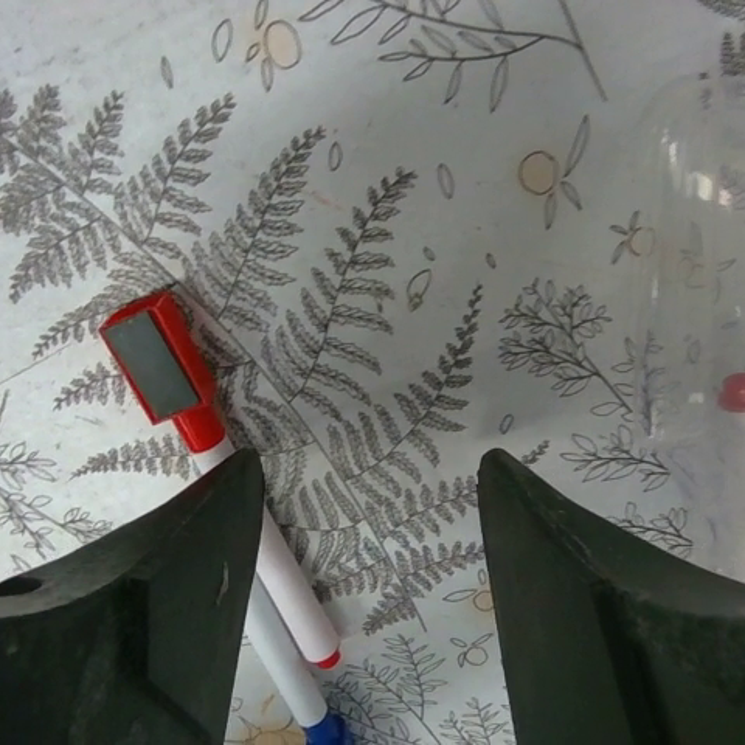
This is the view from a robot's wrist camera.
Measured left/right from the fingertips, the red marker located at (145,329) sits 4.4 centimeters left.
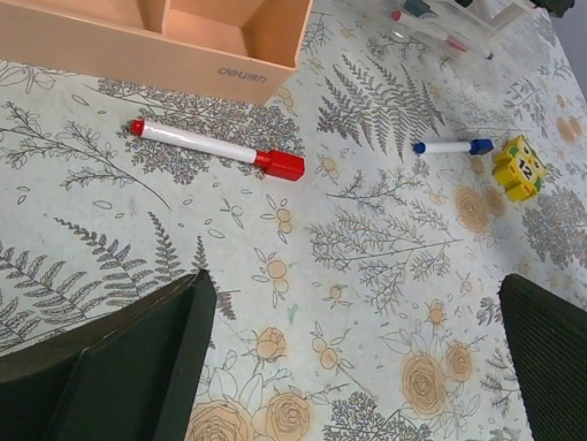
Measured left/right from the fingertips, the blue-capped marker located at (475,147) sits 11.0 centimeters right.
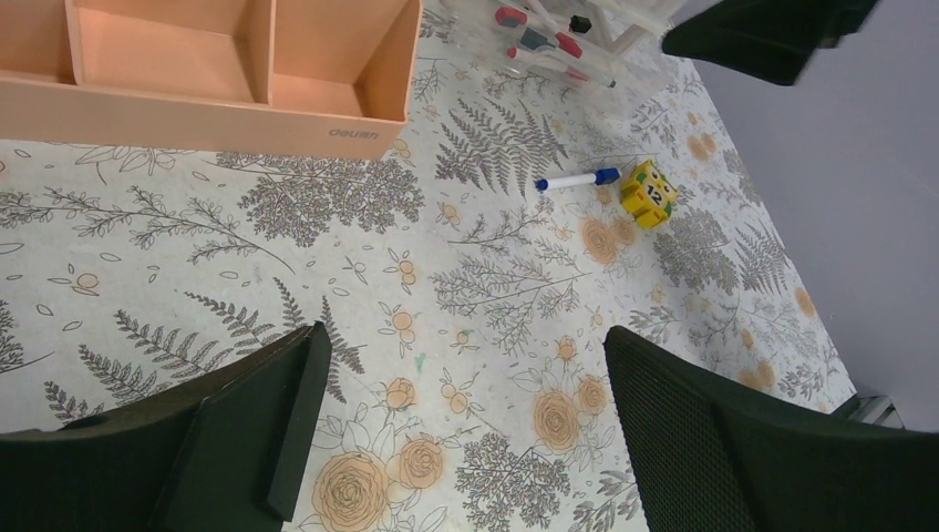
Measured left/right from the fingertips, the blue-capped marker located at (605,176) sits 12.7 centimeters right.
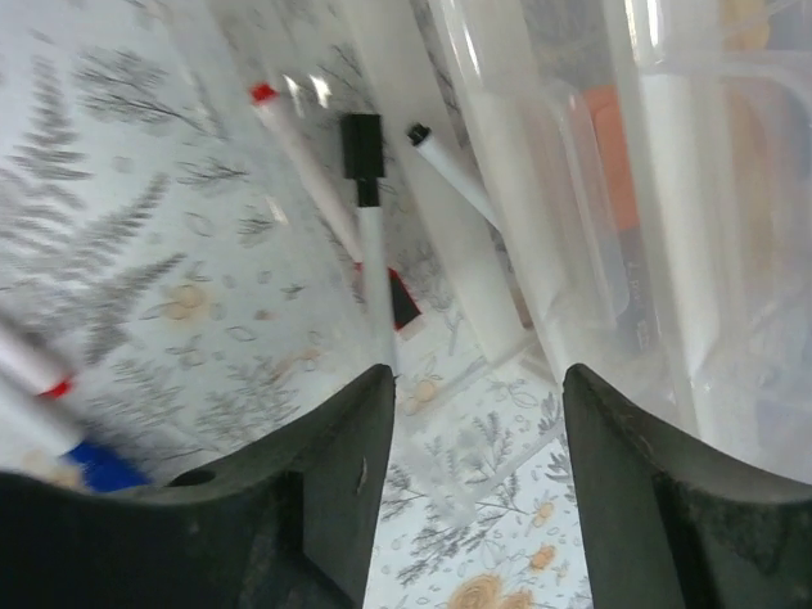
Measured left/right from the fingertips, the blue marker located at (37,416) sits 14.5 centimeters left.
